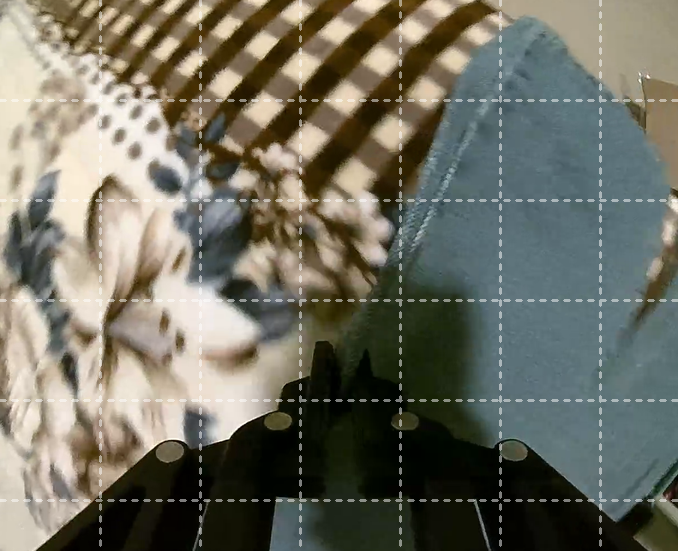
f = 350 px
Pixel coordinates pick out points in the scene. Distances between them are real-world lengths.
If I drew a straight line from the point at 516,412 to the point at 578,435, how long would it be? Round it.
The actual distance between the point at 516,412 and the point at 578,435 is close to 5 centimeters.

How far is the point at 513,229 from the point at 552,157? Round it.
The direct distance between the point at 513,229 and the point at 552,157 works out to 4 centimeters.

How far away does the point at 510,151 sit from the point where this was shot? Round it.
The point at 510,151 is at a depth of 13 centimeters.

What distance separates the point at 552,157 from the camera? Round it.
From the viewpoint of this photo, the point at 552,157 is 13 centimeters away.

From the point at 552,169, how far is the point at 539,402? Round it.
In the real scene, the point at 552,169 and the point at 539,402 are separated by 10 centimeters, point to point.

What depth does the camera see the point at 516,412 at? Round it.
Seen from the camera, the point at 516,412 lies at a depth of 13 centimeters.

